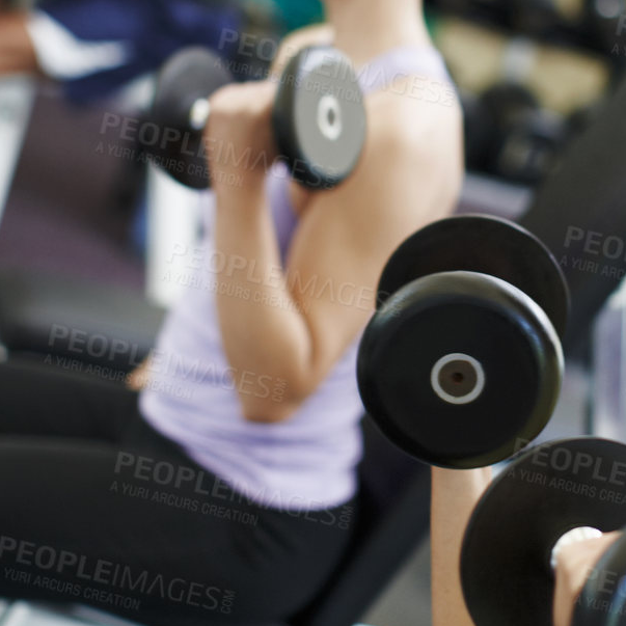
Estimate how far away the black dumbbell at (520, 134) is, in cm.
406.2
